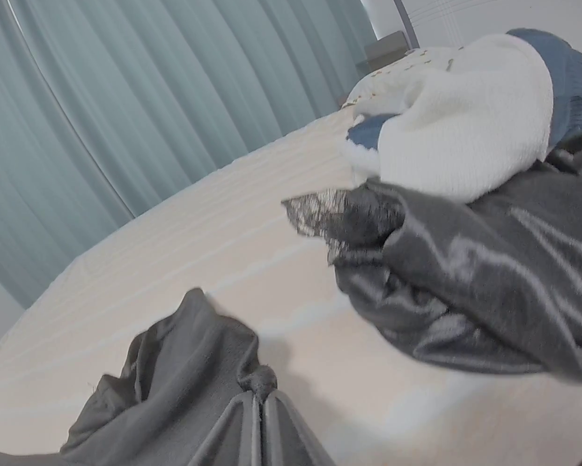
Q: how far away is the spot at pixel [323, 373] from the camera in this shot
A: The distance between the lens and the spot at pixel [323, 373] is 10.7 centimetres.
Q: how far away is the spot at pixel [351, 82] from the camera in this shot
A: The distance between the lens and the spot at pixel [351, 82] is 132.2 centimetres.
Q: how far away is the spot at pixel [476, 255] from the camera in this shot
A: The distance between the lens and the spot at pixel [476, 255] is 8.2 centimetres.
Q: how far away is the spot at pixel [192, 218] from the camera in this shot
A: The distance between the lens and the spot at pixel [192, 218] is 46.4 centimetres.
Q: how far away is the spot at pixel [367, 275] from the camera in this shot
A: The distance between the lens and the spot at pixel [367, 275] is 12.2 centimetres.
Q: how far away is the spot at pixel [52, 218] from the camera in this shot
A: The distance between the lens and the spot at pixel [52, 218] is 117.9 centimetres.
